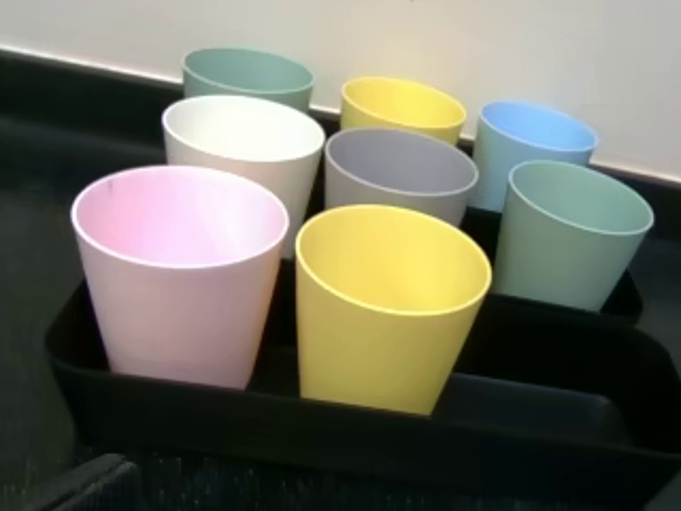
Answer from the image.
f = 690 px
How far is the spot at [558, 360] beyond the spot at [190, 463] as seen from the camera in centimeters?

5 cm

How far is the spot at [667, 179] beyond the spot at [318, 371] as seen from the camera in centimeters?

25 cm

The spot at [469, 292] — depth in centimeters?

28 cm

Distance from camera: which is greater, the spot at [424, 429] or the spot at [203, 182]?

The spot at [203, 182]

